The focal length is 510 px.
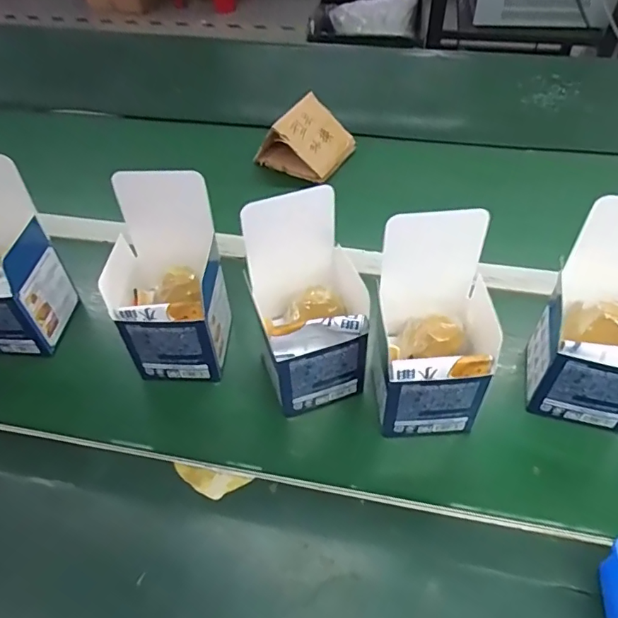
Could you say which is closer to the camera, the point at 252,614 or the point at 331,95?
the point at 252,614

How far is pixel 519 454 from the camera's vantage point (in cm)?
49.2

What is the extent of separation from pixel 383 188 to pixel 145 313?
0.476 m

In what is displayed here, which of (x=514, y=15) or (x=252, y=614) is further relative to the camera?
(x=514, y=15)

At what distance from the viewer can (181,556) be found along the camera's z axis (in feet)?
1.318

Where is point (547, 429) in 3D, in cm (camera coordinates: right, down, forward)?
(22.8, 11.5, 49.0)

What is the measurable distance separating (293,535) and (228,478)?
0.073m

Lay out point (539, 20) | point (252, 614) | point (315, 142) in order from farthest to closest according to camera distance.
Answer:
point (539, 20)
point (315, 142)
point (252, 614)

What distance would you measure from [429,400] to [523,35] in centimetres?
205.5

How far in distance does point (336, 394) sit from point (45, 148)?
33.99 inches

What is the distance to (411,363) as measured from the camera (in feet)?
1.300

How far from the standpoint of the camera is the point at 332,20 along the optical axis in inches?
96.12

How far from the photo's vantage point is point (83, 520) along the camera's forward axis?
42.4 cm

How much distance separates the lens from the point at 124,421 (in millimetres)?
537

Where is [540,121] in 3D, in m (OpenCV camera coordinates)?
(0.377, -0.304, 0.824)

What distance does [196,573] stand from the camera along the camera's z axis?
395 millimetres

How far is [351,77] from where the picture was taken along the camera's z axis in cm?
104.1

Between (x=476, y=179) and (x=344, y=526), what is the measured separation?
0.572m

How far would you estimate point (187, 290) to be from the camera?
0.467 metres

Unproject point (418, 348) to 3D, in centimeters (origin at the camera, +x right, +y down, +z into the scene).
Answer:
(9.1, 3.3, 42.7)

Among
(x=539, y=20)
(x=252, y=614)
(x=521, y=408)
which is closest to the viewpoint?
(x=252, y=614)

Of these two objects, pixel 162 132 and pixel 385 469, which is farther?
pixel 162 132

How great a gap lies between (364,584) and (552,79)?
0.855m
